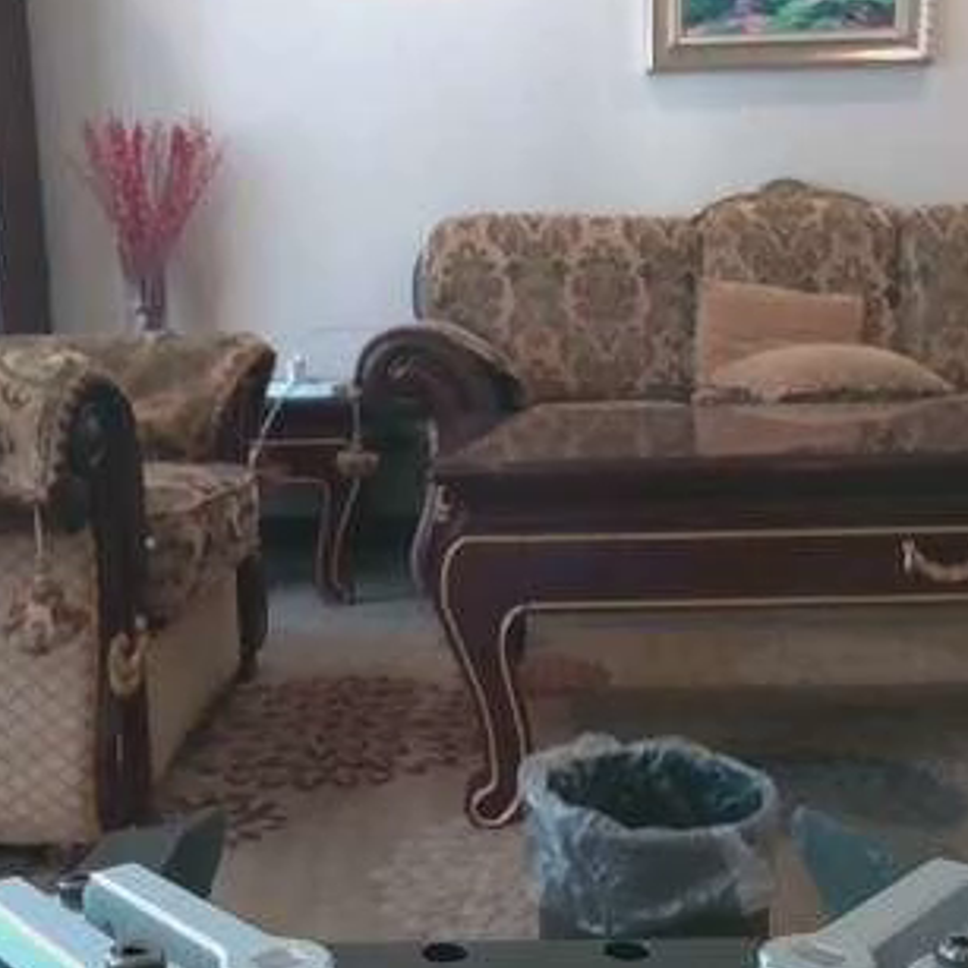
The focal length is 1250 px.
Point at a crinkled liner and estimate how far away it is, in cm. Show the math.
Location: (685, 849)
Edges: (528, 835), (774, 835)
Size in the image = 774 - 528 = 246 px
Real size ≈ 21.7 cm
Depth = focal length × real size / size in the image = 1250 × 21.7 / 246 = 110.3 cm
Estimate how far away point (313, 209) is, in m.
3.717
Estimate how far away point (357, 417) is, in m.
2.928
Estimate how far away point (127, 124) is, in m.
3.704
